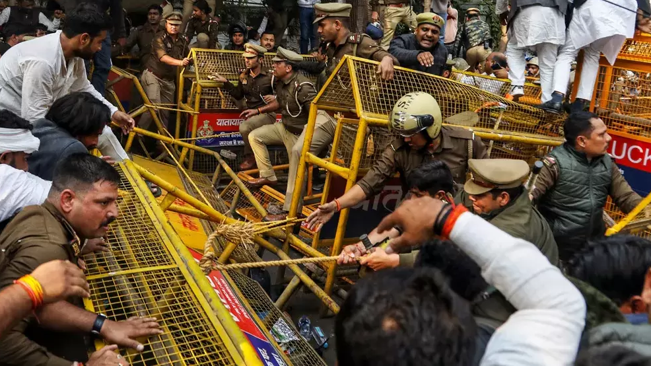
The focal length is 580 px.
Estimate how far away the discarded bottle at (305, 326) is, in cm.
464.8
